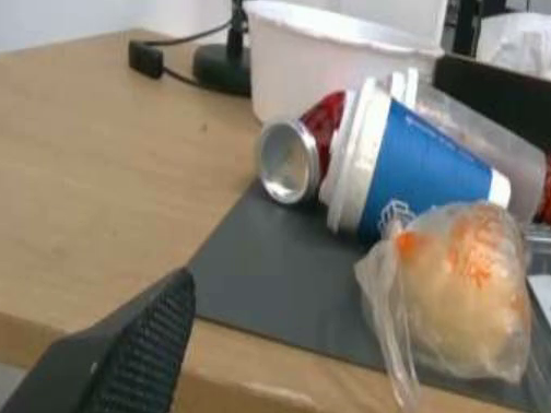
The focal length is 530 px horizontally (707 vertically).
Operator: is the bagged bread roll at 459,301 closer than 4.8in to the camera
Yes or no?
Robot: No
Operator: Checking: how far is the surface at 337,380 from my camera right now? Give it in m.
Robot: Maybe 0.245m.
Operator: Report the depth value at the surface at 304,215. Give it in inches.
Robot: 15.4in, roughly.
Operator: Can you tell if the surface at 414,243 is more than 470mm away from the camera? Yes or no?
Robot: No
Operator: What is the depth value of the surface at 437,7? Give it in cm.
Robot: 73.2cm from the camera.
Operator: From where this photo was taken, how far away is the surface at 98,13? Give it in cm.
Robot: I'd say 91.5cm.
